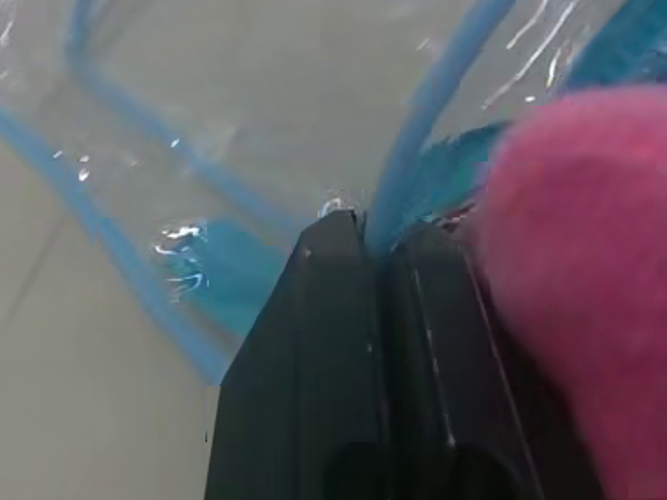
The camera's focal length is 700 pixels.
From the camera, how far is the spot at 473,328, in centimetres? 6.2cm
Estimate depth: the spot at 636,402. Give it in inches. 2.4in
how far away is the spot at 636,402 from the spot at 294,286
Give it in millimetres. 33mm
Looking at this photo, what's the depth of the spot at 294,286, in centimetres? 7.0cm
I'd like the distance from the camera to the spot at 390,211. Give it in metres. 0.086m
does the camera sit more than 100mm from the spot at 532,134 no
